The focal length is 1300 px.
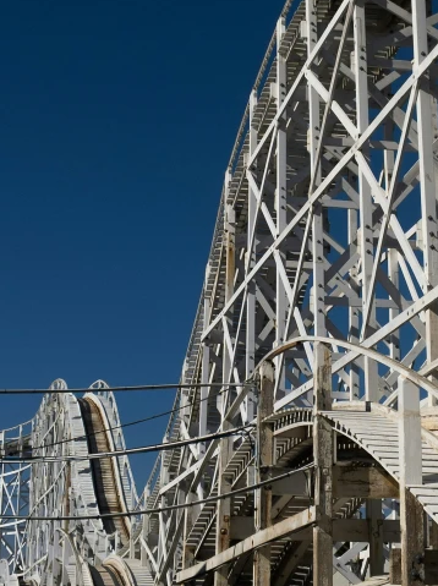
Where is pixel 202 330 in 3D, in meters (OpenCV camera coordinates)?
(-0.32, 0.73, 25.19)

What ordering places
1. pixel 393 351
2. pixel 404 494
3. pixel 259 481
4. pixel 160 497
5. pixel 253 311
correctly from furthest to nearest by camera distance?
pixel 160 497, pixel 253 311, pixel 393 351, pixel 259 481, pixel 404 494

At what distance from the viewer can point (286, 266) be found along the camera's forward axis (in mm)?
20619

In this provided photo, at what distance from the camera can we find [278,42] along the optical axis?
65.1ft

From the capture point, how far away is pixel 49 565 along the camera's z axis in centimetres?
3392

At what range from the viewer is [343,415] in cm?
1243

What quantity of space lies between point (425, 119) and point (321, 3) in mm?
5448

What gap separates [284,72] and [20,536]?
37084 millimetres

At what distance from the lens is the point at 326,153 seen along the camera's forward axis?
19.6 metres

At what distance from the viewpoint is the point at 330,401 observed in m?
13.1

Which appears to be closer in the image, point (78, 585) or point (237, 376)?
point (237, 376)

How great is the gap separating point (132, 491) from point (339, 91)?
65.5 feet

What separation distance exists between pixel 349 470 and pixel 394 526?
4.64 feet

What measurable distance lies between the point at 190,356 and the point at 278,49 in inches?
347

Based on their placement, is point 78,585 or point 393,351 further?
point 78,585

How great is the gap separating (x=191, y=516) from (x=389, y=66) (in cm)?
857

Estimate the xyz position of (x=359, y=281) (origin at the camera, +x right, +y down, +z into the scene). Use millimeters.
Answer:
(1984, -155, 18412)

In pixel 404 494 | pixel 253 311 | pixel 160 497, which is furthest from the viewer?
pixel 160 497

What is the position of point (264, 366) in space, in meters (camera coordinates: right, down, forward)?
(0.54, 0.86, 15.29)

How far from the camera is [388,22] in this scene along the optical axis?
60.0ft

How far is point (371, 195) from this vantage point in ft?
52.8

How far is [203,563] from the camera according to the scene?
56.4 ft

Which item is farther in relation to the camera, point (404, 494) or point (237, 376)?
point (237, 376)
